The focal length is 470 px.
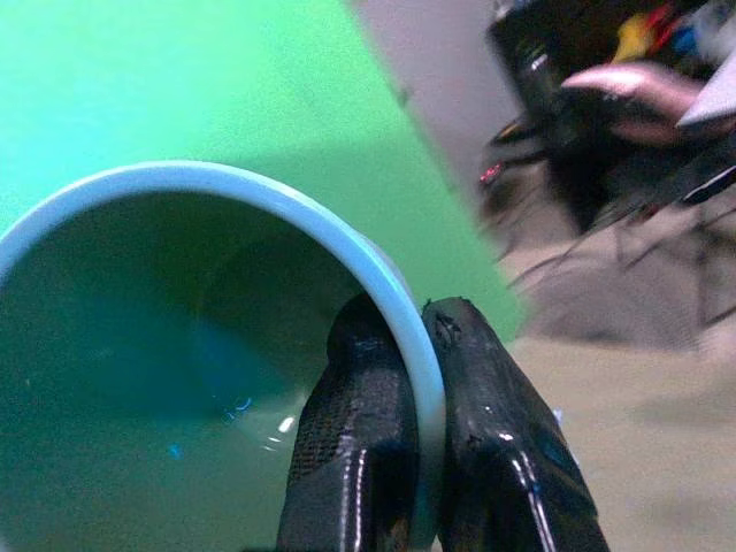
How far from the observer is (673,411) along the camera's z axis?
35.6 centimetres

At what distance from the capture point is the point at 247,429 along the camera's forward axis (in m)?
0.132

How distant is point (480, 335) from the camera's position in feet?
0.233

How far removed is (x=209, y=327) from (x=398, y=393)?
0.083 metres

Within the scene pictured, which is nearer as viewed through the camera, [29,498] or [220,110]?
[29,498]

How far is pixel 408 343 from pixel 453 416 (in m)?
0.011

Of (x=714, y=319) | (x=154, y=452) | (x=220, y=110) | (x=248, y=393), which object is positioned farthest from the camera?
(x=714, y=319)

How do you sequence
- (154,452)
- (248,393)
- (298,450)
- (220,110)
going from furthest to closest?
1. (220,110)
2. (248,393)
3. (154,452)
4. (298,450)

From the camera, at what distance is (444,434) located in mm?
63

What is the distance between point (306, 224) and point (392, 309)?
0.053 ft

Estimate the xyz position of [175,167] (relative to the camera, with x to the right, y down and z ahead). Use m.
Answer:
(-0.026, -0.015, 0.062)

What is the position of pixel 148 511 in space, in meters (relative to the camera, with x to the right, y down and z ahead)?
(-0.047, 0.050, 0.099)

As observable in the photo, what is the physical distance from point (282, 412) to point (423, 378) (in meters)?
0.081

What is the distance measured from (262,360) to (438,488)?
8.0 centimetres

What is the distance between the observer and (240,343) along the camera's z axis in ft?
0.431

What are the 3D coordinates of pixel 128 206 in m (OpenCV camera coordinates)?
(-0.036, -0.010, 0.069)

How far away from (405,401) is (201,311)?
0.083 metres

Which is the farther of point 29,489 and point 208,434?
point 208,434

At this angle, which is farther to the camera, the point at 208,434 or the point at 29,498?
the point at 208,434

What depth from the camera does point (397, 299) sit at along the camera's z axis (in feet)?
0.208

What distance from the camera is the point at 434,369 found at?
6.4cm

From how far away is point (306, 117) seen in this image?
14.01 inches

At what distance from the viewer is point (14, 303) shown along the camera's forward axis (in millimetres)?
70
